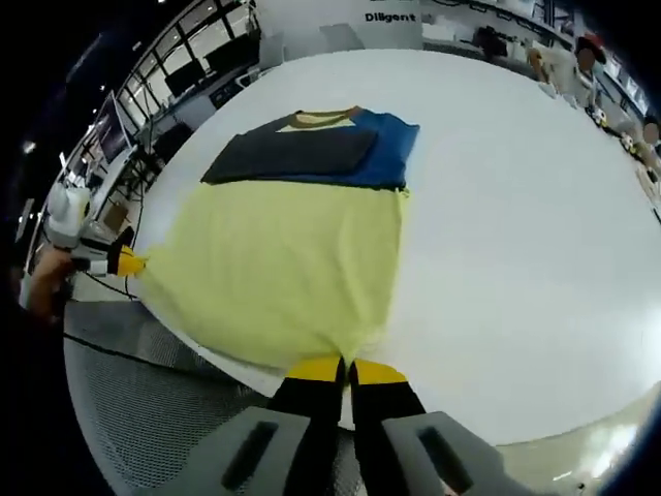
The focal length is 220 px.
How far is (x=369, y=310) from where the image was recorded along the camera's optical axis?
18.1cm

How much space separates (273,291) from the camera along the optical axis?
205mm

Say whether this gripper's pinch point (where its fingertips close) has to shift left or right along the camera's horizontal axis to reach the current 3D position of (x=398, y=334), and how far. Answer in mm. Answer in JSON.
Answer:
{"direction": "right", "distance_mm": 34}

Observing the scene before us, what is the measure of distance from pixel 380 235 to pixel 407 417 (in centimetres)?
17.1

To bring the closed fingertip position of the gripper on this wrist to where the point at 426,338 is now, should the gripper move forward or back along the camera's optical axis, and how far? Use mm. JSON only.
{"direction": "forward", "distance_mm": 34}

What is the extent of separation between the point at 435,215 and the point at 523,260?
109 millimetres

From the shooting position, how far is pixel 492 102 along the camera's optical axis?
0.303 m

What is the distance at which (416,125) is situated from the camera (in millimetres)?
273

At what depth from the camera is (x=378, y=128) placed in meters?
0.281

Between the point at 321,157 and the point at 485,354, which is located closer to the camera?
the point at 485,354

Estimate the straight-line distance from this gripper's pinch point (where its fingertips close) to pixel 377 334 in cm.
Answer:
4.7

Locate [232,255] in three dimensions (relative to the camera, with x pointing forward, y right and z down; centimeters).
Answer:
(23.6, -13.1, -0.4)

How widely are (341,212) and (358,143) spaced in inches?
4.76

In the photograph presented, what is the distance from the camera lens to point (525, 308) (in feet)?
0.486

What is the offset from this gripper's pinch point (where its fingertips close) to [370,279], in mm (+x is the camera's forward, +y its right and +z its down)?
(65, 13, -37)

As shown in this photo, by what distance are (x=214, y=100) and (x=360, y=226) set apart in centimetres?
227.2

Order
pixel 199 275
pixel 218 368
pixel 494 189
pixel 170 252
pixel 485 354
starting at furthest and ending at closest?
pixel 170 252
pixel 199 275
pixel 494 189
pixel 218 368
pixel 485 354

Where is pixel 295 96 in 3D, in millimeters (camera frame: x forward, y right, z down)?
(425, -118, -407)

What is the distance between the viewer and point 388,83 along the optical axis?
15.03 inches

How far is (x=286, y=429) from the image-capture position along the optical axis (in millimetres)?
52

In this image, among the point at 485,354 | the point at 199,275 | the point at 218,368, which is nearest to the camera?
the point at 485,354

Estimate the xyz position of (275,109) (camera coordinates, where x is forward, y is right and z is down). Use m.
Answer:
(0.412, -0.162, -0.359)

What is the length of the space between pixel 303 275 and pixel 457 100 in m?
0.447

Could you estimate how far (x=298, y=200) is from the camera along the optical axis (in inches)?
9.86

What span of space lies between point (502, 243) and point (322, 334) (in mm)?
197

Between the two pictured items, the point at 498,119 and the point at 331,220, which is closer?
the point at 331,220

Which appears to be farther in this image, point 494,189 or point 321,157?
point 321,157
